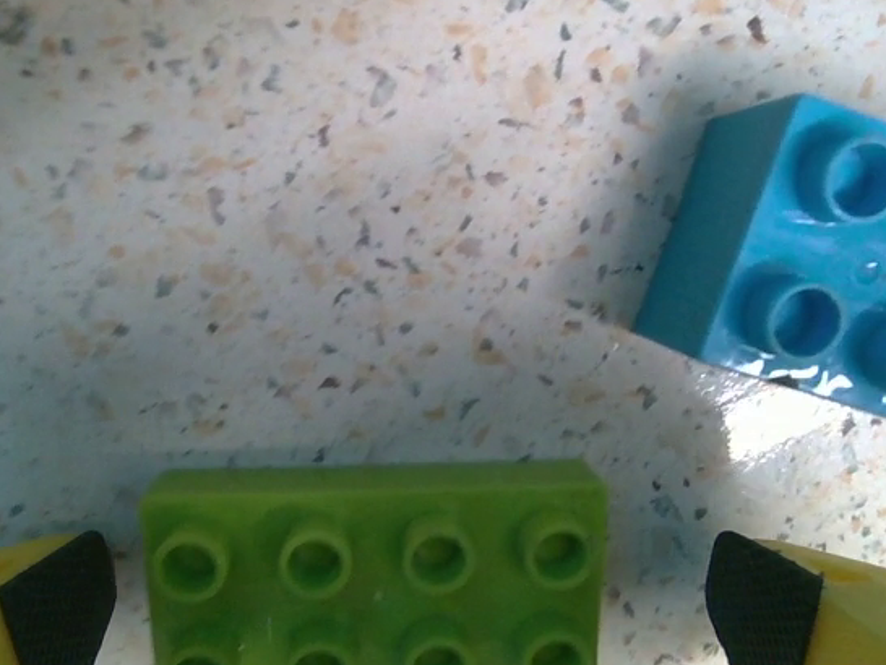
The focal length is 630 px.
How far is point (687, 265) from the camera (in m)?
0.083
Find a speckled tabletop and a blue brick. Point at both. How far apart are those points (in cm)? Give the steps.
Speckled tabletop: at (289, 192), depth ≈ 8.6 cm
Blue brick: at (794, 258), depth ≈ 7.2 cm
Gap in the image plane ≈ 6.1 cm
Depth gap = 8.6 - 7.2 = 1.4 cm
Straight-line distance = √(gap in the image plane² + depth gap²) = √(6.1² + 1.4²) = 6.3 cm
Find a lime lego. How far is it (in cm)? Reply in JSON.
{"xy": [370, 600], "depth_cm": 8.5}
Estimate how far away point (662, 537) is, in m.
0.098
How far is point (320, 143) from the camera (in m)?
0.085
